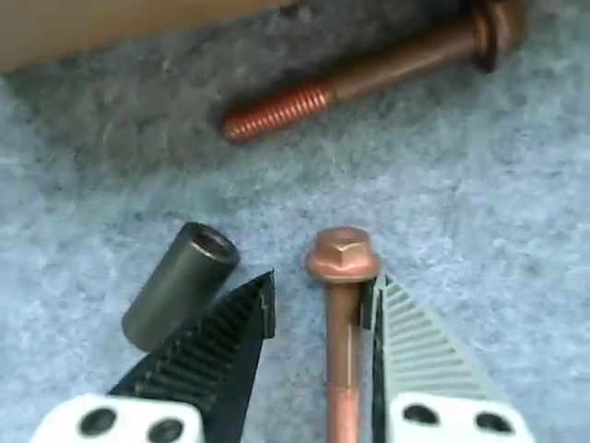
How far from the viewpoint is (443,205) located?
0.376 feet

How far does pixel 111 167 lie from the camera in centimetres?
11.4

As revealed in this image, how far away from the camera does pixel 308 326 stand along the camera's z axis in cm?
12.4

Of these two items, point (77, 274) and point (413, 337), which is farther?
point (77, 274)

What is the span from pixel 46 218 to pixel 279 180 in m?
0.07

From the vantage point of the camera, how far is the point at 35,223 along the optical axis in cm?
11.8

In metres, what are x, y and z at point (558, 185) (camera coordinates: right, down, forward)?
(0.071, -0.010, 0.113)

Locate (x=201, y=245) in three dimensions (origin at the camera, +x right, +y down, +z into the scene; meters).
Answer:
(-0.024, 0.006, 0.105)

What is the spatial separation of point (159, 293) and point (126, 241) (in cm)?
2.1

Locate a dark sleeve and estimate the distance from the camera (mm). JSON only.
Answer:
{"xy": [181, 286], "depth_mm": 107}

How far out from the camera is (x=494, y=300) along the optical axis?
121 mm

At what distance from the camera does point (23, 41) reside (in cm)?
8.3

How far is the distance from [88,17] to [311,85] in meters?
0.05

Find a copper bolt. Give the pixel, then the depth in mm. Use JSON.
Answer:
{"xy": [344, 276], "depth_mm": 107}

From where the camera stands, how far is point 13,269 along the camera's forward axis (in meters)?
0.12

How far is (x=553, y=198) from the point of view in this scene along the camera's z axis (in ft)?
0.37

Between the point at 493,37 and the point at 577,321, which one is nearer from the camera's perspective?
the point at 493,37

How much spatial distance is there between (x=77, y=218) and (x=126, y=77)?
4.1 centimetres

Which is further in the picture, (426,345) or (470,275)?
(470,275)
